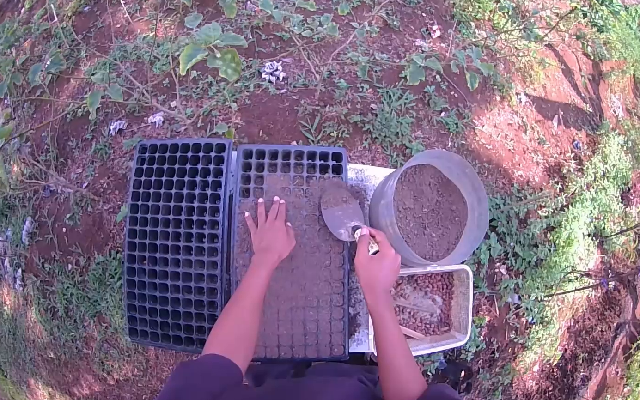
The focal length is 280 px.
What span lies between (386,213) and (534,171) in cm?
191.8

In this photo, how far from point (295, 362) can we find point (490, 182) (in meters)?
1.702

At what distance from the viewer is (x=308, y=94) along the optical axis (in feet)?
5.056

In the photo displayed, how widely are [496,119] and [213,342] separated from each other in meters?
2.229

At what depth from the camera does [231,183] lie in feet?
2.233

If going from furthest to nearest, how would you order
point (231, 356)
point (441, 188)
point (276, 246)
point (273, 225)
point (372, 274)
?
point (441, 188), point (273, 225), point (276, 246), point (372, 274), point (231, 356)

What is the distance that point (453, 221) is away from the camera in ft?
2.107

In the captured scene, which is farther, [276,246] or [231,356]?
[276,246]

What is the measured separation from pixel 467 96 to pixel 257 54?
59.01 inches

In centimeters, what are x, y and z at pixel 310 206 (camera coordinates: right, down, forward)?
(-2.3, 1.5, 67.5)

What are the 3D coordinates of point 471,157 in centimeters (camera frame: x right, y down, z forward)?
(99.0, -28.4, 165.9)

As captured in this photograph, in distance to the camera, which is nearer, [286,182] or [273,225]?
[273,225]

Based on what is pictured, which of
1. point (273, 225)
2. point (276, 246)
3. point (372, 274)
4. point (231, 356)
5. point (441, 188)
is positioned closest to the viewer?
point (231, 356)

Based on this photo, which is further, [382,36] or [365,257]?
[382,36]

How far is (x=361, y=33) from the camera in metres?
0.709

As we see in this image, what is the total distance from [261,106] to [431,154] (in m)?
1.170

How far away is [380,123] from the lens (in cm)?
152.2

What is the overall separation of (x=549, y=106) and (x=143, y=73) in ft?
11.620

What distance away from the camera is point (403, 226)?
61.7cm

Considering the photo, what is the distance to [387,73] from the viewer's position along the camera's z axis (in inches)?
67.19

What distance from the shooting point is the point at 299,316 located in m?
0.616

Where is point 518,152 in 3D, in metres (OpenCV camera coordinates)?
(1.526, -0.379, 1.778)

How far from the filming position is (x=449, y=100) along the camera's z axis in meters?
1.697
